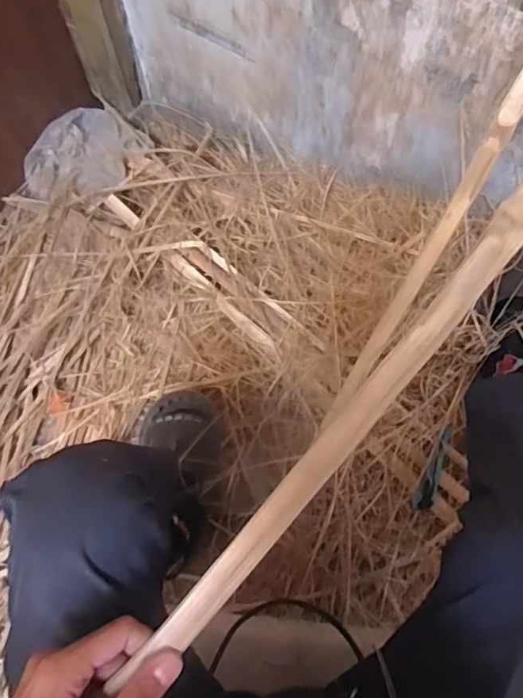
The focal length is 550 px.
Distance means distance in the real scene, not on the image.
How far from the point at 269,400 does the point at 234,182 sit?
0.457 m

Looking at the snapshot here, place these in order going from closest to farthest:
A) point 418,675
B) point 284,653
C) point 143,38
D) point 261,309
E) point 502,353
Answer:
point 418,675 < point 284,653 < point 502,353 < point 261,309 < point 143,38

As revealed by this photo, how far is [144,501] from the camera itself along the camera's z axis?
443mm

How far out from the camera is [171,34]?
102.4 centimetres

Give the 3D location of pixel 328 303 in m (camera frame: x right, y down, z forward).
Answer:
(0.117, -0.079, 0.938)

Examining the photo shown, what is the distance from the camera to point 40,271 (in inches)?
43.37

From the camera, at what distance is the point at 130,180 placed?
114.3 cm

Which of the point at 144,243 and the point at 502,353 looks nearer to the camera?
the point at 502,353

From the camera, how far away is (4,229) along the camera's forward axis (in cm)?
112.7

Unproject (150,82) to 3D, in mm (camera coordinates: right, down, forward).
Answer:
(-237, -570, 1169)

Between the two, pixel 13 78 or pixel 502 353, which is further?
pixel 13 78

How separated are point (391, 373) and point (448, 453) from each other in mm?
555

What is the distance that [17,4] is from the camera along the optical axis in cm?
95.3

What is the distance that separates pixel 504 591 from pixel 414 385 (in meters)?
0.442

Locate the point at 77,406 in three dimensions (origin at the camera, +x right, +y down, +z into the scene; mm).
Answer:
(-330, 103, 1006)

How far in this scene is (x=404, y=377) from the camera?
1.180 ft

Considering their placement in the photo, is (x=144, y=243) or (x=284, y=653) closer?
(x=284, y=653)

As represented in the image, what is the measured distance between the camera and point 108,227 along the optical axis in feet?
3.719

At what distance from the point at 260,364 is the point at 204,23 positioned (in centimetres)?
60.5

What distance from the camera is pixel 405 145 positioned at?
3.000 feet

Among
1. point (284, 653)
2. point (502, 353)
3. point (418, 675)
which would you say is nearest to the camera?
point (418, 675)

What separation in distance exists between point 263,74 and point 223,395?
1.898 ft

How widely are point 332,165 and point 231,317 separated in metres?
0.358
